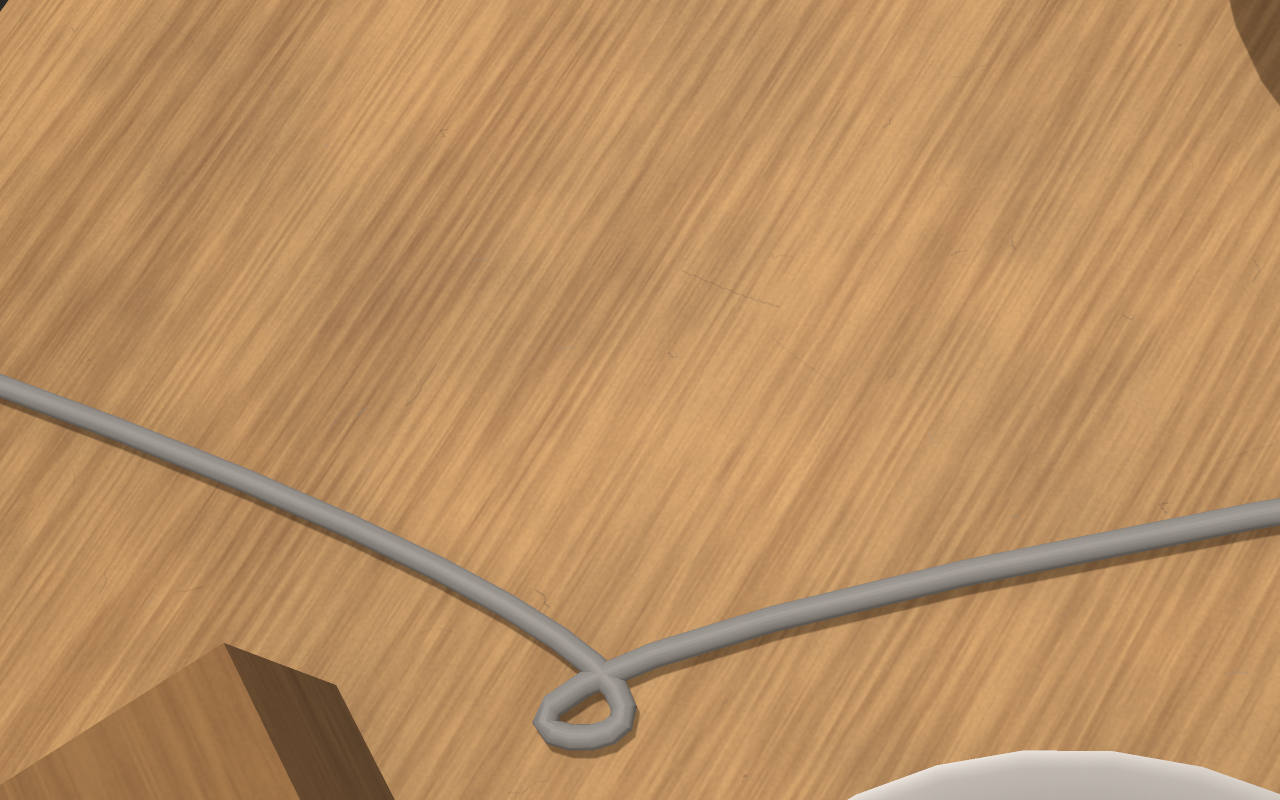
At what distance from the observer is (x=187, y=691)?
269mm

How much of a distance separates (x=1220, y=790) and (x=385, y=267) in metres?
0.191

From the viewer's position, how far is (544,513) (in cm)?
32.0

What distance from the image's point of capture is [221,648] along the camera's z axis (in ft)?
0.887

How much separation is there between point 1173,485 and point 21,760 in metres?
0.230

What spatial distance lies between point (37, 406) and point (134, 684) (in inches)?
2.54

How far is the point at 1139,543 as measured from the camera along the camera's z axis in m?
0.292

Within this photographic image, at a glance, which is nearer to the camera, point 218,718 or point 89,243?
point 218,718

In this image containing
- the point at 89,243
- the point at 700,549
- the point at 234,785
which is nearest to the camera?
the point at 234,785

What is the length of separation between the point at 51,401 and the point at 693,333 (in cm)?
13.7

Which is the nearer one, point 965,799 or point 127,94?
point 965,799

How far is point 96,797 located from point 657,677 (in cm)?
10.1

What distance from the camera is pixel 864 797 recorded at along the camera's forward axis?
0.907 feet

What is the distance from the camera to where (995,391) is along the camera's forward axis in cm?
31.0

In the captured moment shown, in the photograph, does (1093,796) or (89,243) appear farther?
(89,243)

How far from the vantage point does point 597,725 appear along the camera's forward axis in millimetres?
301

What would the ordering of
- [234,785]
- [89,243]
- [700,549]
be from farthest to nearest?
1. [89,243]
2. [700,549]
3. [234,785]

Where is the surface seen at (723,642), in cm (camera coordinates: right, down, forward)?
(1.5, 4.5, 30.2)

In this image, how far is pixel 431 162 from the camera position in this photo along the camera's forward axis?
1.146ft

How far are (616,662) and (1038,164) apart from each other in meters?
0.128

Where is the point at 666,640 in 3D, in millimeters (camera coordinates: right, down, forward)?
(5, 45, 304)

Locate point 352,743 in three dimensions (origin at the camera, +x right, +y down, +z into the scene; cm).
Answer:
(-5.4, 6.4, 30.5)

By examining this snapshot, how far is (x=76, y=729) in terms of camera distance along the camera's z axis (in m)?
0.326
